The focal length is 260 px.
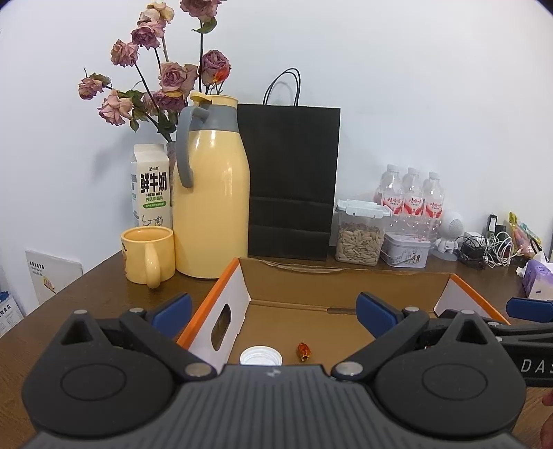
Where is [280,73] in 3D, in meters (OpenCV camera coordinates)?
(0.016, -0.400, 0.569)

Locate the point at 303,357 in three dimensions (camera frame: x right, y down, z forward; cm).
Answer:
(3.2, 13.8, 25.7)

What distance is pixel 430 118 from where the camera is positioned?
56.9 cm

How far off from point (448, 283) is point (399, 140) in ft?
1.38

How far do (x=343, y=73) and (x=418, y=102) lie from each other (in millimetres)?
222

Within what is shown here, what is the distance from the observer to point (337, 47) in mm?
538

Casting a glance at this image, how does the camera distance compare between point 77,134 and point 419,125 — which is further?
point 77,134

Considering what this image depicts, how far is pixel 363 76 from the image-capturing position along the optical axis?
21.87 inches

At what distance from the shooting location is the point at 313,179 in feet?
1.72

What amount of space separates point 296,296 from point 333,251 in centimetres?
27.8

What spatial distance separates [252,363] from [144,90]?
73.2cm

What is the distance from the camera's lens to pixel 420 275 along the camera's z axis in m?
0.33

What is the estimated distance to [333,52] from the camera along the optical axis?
0.54 metres

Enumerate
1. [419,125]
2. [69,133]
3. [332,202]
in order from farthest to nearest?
[69,133] → [419,125] → [332,202]

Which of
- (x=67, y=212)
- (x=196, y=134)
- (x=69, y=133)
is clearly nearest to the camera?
(x=196, y=134)

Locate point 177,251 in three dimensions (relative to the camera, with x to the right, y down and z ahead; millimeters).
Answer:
(-174, 37, 437)

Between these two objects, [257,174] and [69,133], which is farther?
[69,133]

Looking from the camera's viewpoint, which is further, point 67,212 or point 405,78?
point 67,212

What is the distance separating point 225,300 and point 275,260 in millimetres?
280

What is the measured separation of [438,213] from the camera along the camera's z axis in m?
0.58

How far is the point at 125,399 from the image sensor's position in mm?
42

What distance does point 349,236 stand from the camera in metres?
0.54

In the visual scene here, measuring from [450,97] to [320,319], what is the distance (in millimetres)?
704
